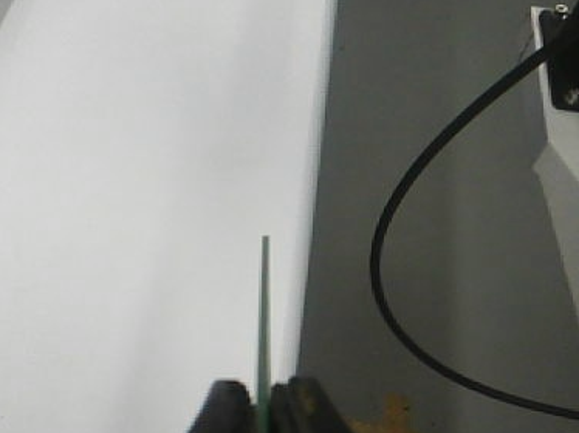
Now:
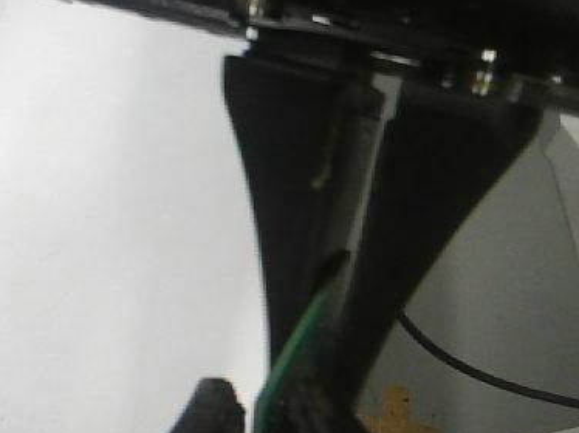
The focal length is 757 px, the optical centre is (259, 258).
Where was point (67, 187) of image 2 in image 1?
[75, 200]
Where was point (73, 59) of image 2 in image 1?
[83, 79]
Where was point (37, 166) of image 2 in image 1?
[48, 179]
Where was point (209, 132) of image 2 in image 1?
[210, 149]
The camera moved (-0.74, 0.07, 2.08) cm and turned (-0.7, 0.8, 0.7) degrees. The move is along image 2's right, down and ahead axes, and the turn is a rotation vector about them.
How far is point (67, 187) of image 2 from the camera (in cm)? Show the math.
In image 1: (75, 200)
Lens distortion: small
Corrected for the turn = (75, 200) rotated by (0.7, -0.8, -0.7) degrees = (63, 193)
Parallax in y = 193 - 187 = 6 px, too small to triangulate
Depth ≈ 32.5 cm
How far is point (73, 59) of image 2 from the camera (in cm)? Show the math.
In image 1: (83, 79)
Lens distortion: small
Corrected for the turn = (83, 79) rotated by (0.7, -0.8, -0.7) degrees = (69, 71)
Parallax in y = 71 - 59 = 12 px
Pixels from centre = 71 - 258 = -187 px
Depth = (focal length * move down - pixels from centre * move ahead) / parallax = (757 * 0.07 - (-187) * 2.08) / 12 = (52.99 - (-388.96)) / 12 = 441.95 / 12 = 36.8 cm
